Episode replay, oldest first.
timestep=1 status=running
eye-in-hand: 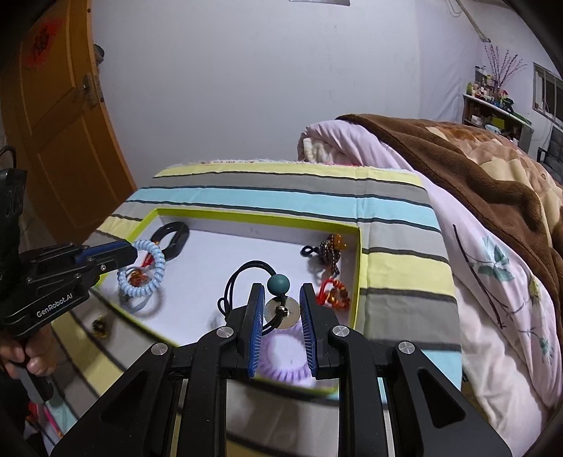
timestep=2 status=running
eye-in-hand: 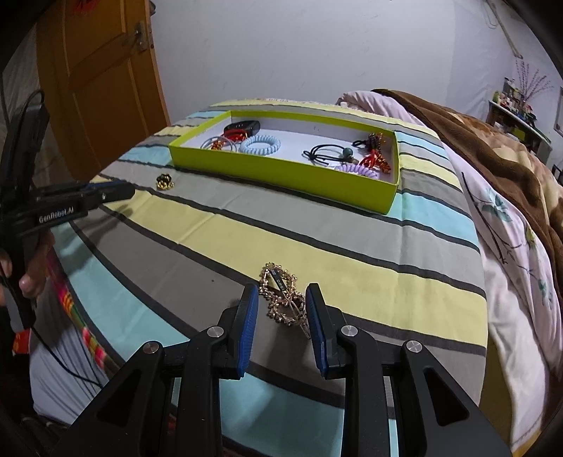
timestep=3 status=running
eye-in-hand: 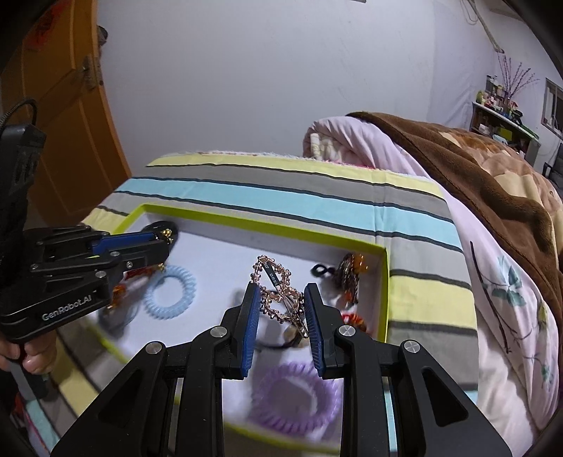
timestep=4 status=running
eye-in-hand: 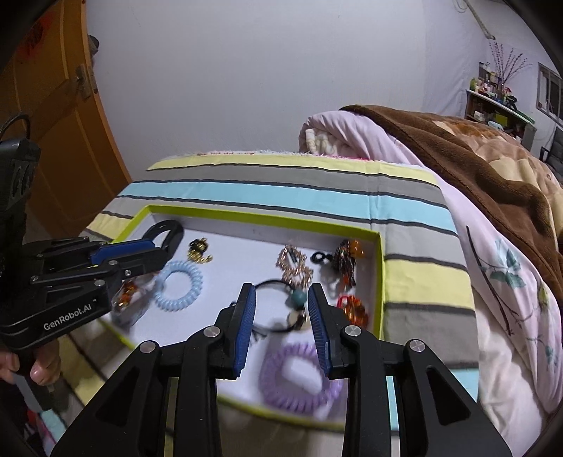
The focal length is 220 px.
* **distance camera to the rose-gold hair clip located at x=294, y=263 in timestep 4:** 197mm.
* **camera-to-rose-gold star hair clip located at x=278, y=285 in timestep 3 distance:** 137mm.
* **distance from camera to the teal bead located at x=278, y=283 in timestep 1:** 123mm.
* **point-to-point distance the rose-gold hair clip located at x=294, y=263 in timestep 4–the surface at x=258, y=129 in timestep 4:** 1186mm.
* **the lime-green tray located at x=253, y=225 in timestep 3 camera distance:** 197mm.
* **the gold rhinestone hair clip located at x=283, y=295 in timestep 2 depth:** 138mm.
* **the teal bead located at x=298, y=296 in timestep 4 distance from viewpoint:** 165mm.
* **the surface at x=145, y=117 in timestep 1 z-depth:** 959mm.
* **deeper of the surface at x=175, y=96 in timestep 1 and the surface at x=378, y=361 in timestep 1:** The surface at x=175, y=96 in timestep 1.
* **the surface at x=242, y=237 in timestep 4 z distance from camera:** 226mm.
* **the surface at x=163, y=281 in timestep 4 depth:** 196mm.
